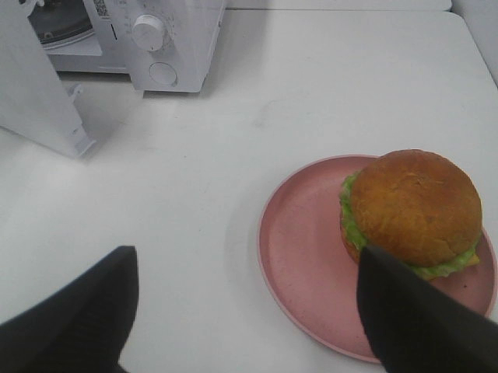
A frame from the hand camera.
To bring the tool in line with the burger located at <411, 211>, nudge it right.
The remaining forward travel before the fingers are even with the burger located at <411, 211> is 0.172 m.
